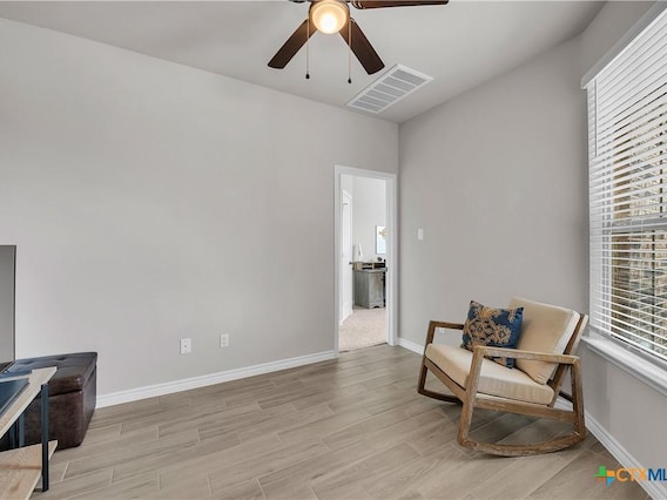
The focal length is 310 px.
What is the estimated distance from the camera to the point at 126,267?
2.41 metres

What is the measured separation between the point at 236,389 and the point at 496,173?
3.02m

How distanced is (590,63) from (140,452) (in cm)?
384

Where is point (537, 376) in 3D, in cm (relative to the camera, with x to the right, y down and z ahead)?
(124, 77, 198)

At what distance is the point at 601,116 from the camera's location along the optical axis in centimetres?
217

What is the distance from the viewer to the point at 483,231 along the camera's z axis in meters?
3.06

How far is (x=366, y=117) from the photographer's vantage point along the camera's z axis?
3.72 meters

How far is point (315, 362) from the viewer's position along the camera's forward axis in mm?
3327

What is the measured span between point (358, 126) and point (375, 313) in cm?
336

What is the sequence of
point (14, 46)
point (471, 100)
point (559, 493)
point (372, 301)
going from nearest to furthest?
1. point (559, 493)
2. point (14, 46)
3. point (471, 100)
4. point (372, 301)

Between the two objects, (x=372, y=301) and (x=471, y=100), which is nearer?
(x=471, y=100)

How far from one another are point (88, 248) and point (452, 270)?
3.29 metres

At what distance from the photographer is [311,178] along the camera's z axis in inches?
130

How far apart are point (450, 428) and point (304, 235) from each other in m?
2.08

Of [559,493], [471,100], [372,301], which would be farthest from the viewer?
[372,301]

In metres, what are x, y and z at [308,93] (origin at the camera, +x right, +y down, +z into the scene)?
(-0.26, -1.59, 3.16)

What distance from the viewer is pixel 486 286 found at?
304 cm

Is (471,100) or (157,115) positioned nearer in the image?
(157,115)

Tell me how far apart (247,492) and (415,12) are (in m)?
2.99

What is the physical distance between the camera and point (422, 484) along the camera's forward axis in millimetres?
1647

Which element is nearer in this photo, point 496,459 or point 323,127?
point 496,459

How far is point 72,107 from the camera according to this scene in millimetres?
2226

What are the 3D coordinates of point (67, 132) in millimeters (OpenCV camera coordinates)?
(-1964, -871, 2215)
